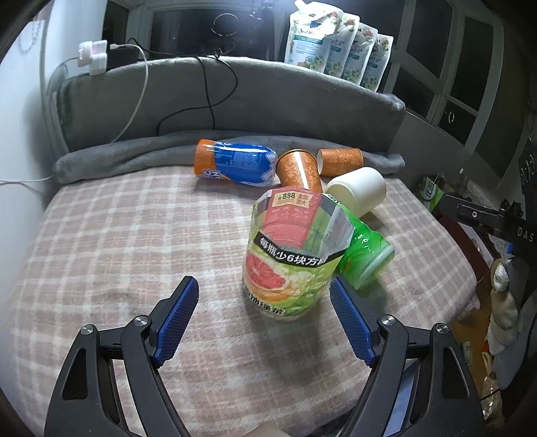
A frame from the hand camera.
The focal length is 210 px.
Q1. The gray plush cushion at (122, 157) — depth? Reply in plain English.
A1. From the lens, the gray plush cushion at (122, 157) is about 30cm away.

